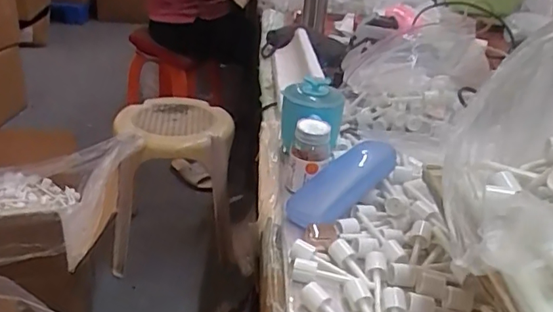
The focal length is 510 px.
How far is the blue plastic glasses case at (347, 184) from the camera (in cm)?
57.7
